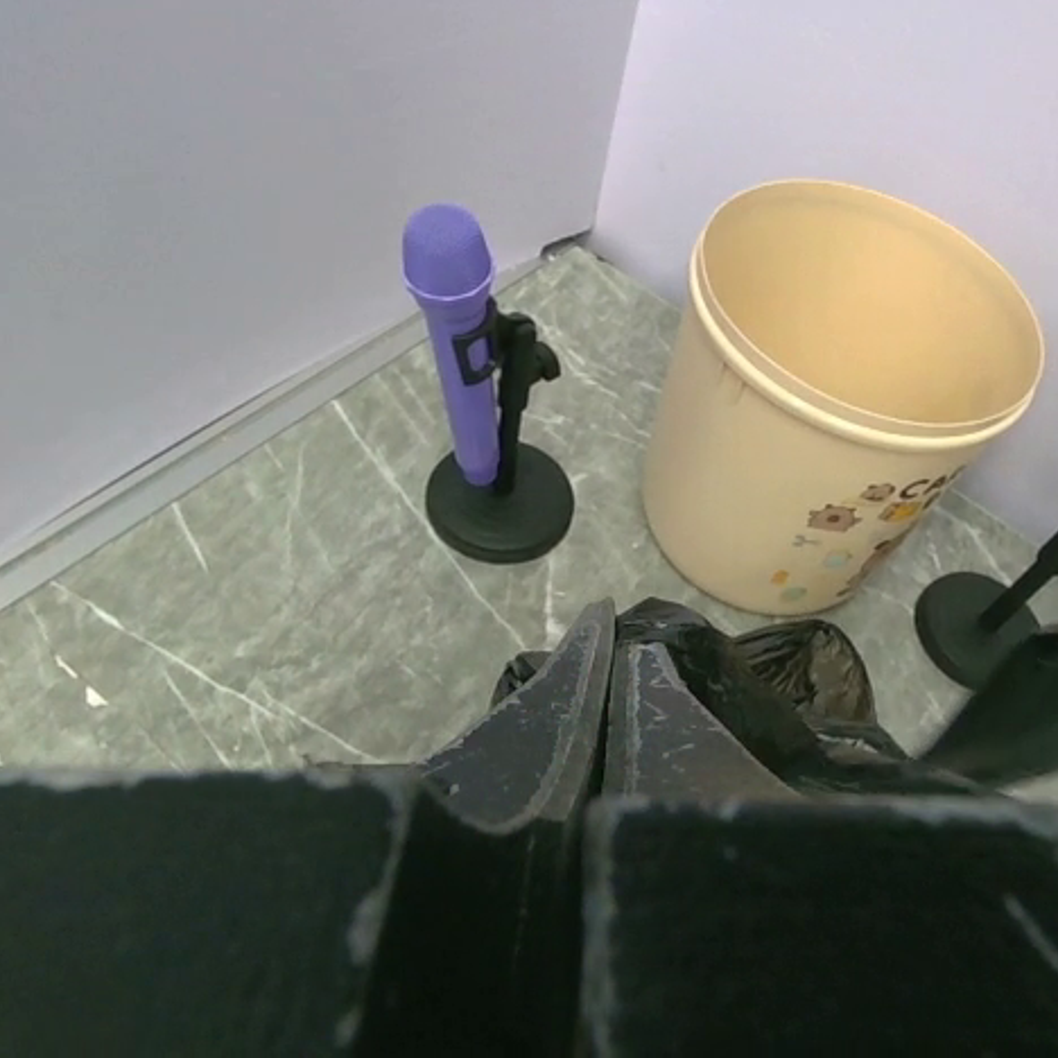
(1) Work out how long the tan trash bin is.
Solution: 31.0 cm
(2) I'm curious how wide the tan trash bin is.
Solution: 21.3 cm
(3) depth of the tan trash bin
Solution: 70.4 cm
